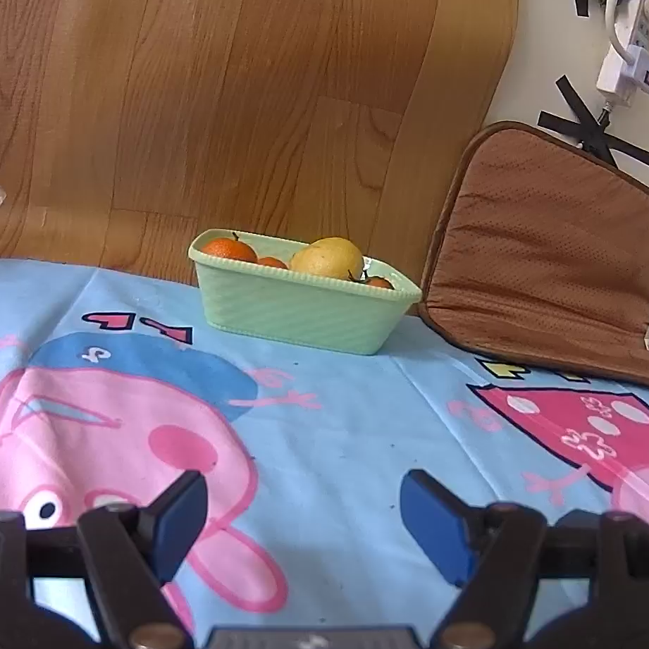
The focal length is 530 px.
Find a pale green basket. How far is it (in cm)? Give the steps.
Pixel: (299, 306)
Edges: (196, 274), (402, 315)
Span in pixels = √((402 - 196)² + (315 - 274)²) = 210 px
Physical span ≈ 14.7 cm
Distance from the camera = focal length × physical span / span in pixels = 530 × 14.7 / 210 = 37.1 cm
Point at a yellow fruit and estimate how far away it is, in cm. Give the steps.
Pixel: (328, 257)
Edges: (298, 251), (364, 262)
Span in pixels = √((364 - 298)² + (262 - 251)²) = 67 px
Physical span ≈ 5.5 cm
Distance from the camera = focal length × physical span / span in pixels = 530 × 5.5 / 67 = 43.5 cm
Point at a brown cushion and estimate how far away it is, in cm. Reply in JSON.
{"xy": [553, 256], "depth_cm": 56.1}
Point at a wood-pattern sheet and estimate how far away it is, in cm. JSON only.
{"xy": [158, 58], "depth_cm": 40.9}
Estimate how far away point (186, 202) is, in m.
0.49
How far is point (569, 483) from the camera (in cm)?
26.3
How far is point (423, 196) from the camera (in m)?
0.53
